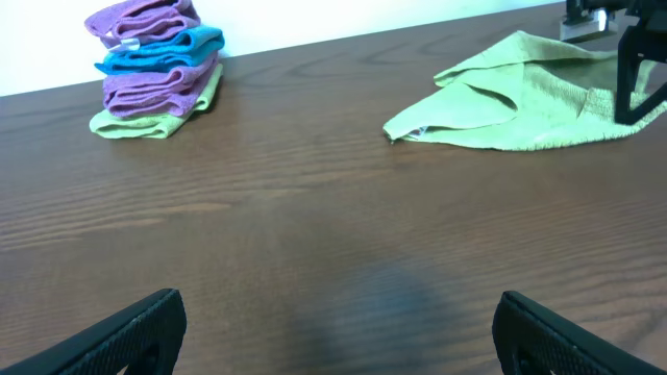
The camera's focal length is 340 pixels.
Measured left/right from the fingertips, the cloth near (x=524, y=98) sits 21.5 cm to the right.
Seen from the wrist camera, the purple towel near (x=140, y=93) is offset from the fingertips by 23.2 cm to the left.
Only counting the approach direction, the cloth near (x=524, y=98) is forward of the fingertip plane by 31.8 cm.
Along where the gripper points, the separation between its tips and the purple towel near (x=140, y=93) is 33.6 cm.
